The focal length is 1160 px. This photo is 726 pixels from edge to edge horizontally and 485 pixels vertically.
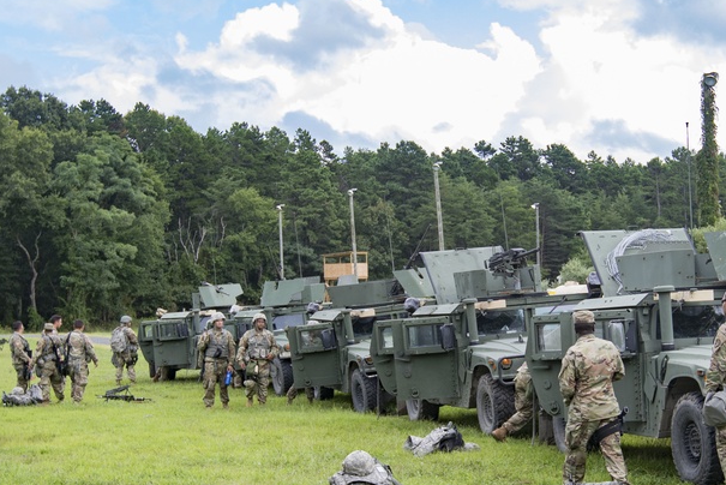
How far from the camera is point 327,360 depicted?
18.2m

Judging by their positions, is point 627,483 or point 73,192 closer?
point 627,483

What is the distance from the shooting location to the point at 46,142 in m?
61.8

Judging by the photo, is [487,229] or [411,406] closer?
[411,406]

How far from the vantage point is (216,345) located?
18470 millimetres

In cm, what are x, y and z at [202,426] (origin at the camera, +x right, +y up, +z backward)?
(-209, -240, -1529)

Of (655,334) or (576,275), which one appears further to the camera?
(576,275)

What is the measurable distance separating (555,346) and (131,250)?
5443 cm

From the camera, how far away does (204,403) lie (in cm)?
1873

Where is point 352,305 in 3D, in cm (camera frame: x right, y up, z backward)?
(-19, -110, -2043)

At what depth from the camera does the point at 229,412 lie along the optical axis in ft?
57.6

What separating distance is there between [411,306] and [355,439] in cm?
405

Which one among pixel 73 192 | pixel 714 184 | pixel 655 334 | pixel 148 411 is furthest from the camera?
pixel 73 192

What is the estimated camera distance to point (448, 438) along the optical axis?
38.6 ft

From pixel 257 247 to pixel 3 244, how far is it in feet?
50.1

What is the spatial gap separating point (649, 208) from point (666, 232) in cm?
6441

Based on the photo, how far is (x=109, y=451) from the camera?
41.0 feet

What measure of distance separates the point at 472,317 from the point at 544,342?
9.95 feet

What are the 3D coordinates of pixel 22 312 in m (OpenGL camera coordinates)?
(-19.35, -4.04, -67.94)

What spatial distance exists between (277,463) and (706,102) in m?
33.7

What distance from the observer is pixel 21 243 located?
2565 inches

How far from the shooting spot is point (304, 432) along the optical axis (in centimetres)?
1422

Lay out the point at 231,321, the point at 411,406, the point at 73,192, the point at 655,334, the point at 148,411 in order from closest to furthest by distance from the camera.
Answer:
the point at 655,334, the point at 411,406, the point at 148,411, the point at 231,321, the point at 73,192
